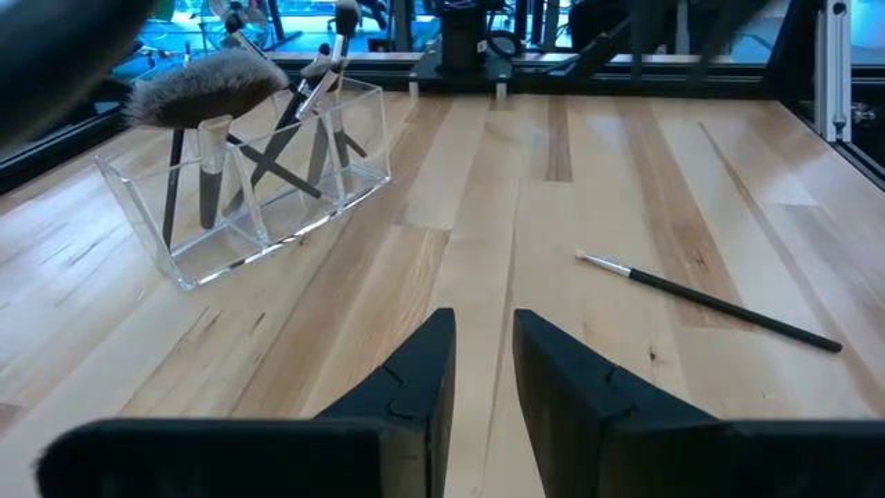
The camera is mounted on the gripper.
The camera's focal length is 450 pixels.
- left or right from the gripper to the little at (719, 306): right
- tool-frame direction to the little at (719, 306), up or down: down
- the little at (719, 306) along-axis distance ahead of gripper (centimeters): 13.0
